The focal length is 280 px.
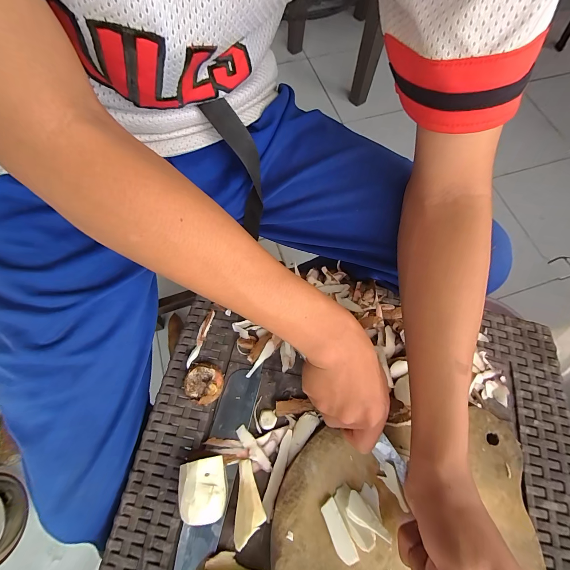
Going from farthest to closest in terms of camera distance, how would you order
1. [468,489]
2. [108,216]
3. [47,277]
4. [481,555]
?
[47,277], [468,489], [481,555], [108,216]

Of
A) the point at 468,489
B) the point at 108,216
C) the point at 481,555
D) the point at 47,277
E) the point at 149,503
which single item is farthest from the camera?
the point at 149,503

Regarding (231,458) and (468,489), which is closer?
(468,489)

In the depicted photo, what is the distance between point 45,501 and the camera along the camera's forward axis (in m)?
0.250

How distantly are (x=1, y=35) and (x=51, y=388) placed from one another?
0.250 metres

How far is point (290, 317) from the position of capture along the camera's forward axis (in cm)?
21.2

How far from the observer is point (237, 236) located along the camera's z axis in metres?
0.192

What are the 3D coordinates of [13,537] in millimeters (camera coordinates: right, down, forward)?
(-545, 507, 560)

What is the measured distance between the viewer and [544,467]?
0.287m

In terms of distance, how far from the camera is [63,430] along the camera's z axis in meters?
0.250

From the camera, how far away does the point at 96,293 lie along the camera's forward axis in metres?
0.264

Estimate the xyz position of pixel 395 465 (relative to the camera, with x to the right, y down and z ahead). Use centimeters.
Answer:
(10.5, 17.2, 26.5)

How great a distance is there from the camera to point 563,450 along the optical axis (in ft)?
0.957

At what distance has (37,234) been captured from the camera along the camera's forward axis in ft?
0.800

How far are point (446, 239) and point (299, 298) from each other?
13.4cm

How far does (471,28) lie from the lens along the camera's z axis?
0.523 ft

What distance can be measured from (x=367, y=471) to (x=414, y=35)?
1.182 ft

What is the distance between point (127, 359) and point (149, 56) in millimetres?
265

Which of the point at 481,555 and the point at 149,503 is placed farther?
the point at 149,503

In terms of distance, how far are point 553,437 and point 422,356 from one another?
199 millimetres

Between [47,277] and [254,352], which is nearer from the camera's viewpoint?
[47,277]

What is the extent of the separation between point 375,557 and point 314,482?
7.5 centimetres

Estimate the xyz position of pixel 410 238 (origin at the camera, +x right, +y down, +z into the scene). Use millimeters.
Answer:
(117, -44, 260)
